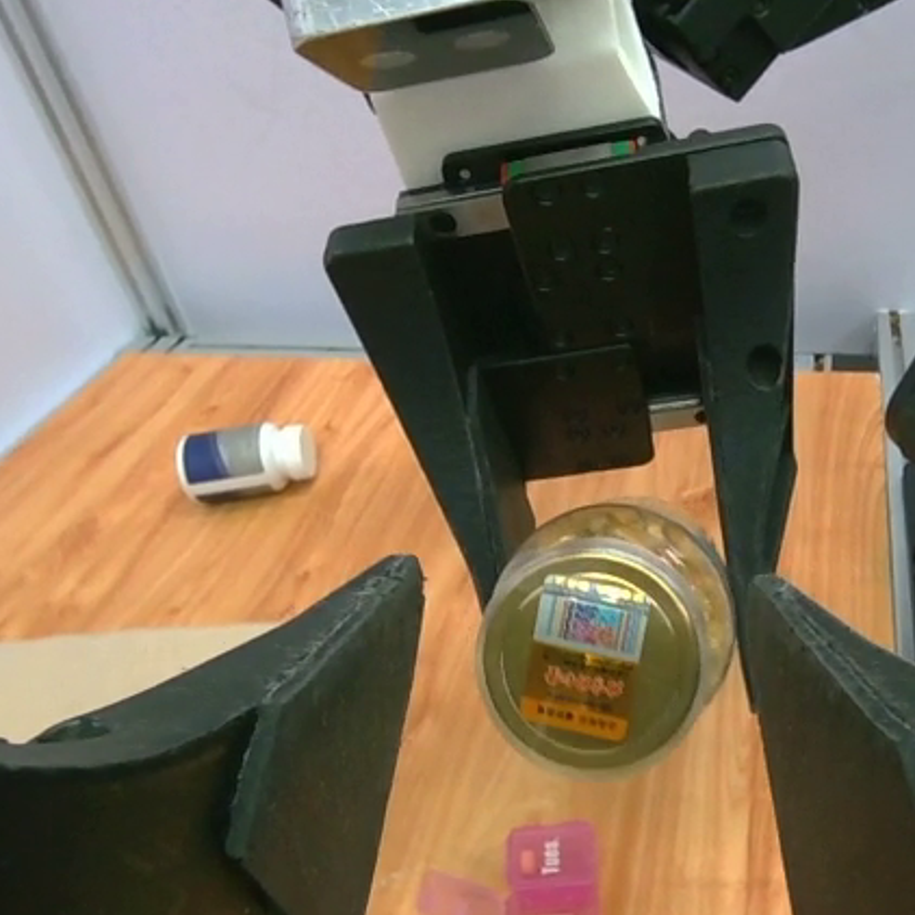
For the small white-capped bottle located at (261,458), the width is 5 cm.
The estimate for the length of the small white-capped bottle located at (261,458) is 10 cm.
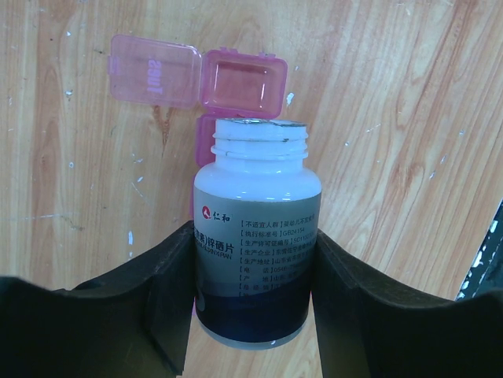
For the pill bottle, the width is 5 cm.
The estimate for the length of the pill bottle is 8 cm.
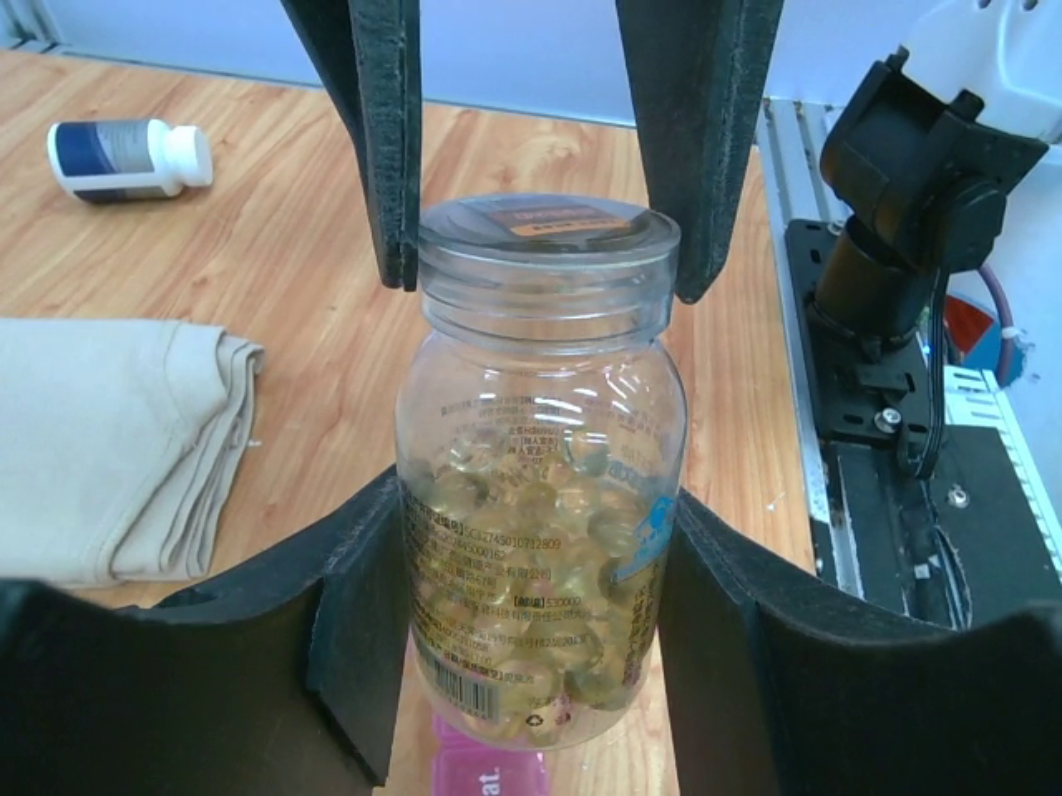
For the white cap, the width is 3 cm.
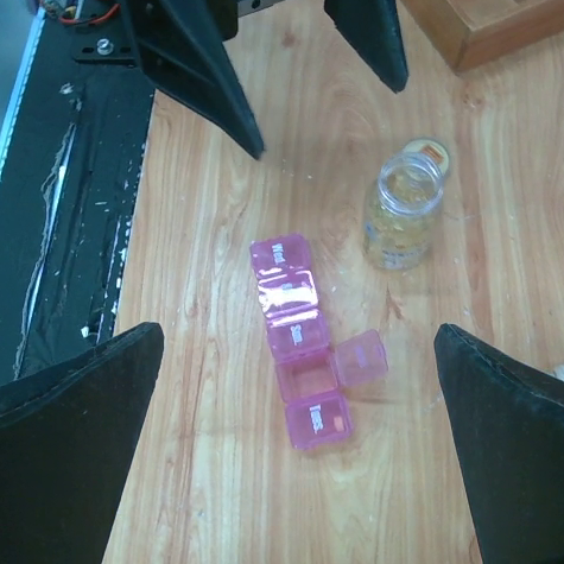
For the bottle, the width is 5 cm.
